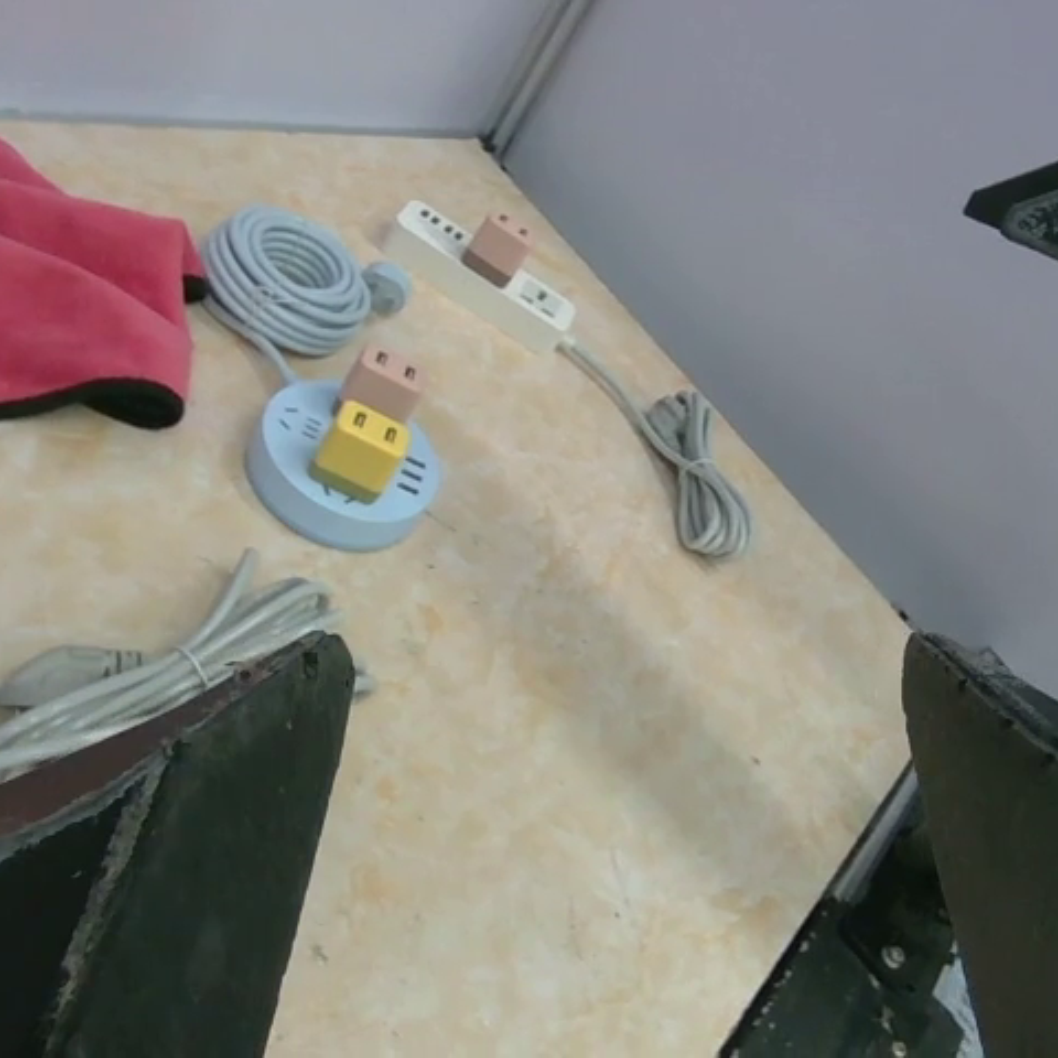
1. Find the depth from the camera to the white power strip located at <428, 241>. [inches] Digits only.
29.1
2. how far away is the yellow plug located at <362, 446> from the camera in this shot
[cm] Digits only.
50.4
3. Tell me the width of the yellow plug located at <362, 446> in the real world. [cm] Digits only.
4.0
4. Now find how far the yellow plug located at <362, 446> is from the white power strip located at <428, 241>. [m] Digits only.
0.296
